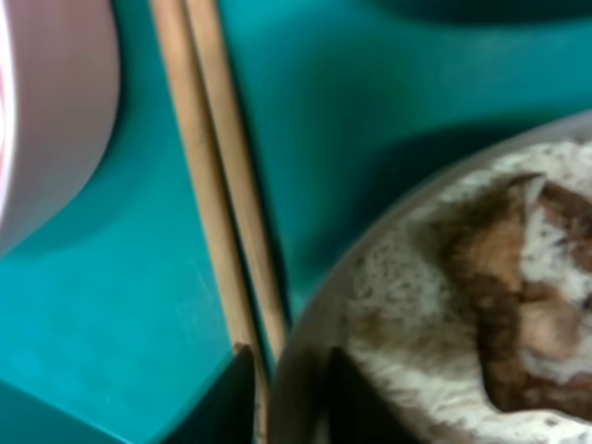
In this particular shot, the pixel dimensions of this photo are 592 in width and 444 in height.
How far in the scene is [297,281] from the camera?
11.6 centimetres

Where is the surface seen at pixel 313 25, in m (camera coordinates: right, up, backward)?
(0.004, 0.047, -0.095)

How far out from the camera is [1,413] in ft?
0.467

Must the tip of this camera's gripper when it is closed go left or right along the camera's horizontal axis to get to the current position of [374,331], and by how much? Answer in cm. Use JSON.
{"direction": "right", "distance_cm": 2.1}

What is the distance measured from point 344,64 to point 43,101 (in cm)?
6.5

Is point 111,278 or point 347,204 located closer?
point 347,204

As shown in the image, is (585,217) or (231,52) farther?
(231,52)

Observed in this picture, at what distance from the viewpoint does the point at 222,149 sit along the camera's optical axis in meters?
0.104

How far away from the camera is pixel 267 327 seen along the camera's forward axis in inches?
4.65

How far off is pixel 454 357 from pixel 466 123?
0.056m

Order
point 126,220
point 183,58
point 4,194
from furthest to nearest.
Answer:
point 126,220 → point 183,58 → point 4,194

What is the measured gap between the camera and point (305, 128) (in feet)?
0.339

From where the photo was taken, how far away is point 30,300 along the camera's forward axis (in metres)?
0.136

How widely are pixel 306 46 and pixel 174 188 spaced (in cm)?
5.3

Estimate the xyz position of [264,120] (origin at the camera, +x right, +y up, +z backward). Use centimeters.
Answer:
(-0.8, 2.7, -10.4)

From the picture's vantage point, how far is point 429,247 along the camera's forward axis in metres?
0.091

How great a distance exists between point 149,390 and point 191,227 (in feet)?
0.215

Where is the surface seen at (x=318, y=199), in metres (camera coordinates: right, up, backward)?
(0.006, 0.006, -0.108)

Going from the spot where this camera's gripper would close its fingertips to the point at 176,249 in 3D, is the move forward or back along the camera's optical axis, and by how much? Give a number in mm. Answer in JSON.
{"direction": "forward", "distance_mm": 26}

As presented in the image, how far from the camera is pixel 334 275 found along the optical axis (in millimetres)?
102

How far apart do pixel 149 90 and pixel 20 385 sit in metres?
0.124

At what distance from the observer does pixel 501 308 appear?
0.266ft

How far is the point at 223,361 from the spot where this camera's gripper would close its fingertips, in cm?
4.3

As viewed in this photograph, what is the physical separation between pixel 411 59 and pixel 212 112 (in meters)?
0.050

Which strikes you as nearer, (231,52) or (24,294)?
(231,52)

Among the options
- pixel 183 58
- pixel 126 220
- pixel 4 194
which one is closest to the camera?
pixel 4 194

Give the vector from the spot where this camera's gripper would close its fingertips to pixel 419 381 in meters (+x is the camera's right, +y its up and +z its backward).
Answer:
(0.032, -0.005, -0.004)
